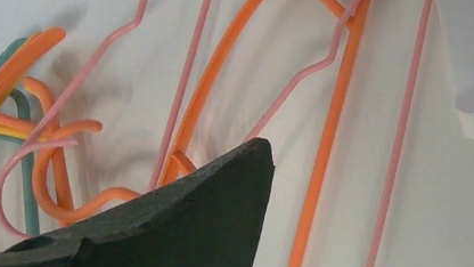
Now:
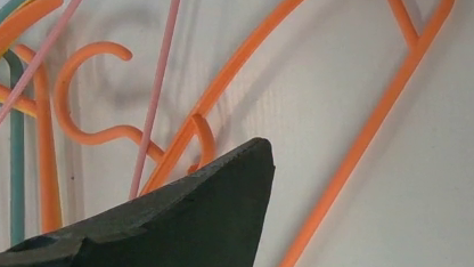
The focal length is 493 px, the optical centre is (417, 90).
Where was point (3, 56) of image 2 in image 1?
[10, 95]
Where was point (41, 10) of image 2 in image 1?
[46, 49]
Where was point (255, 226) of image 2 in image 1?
on the gripper
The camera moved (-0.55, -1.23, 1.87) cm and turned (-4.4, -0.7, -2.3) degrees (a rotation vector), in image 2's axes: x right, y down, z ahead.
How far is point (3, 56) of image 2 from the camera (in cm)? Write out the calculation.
Same point in image 1: (10, 95)
Lens distortion: too large to triangulate
Depth ≈ 31.5 cm
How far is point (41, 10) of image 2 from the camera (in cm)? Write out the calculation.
Same point in image 1: (46, 49)
Lens distortion: too large to triangulate
Depth ≈ 31.8 cm
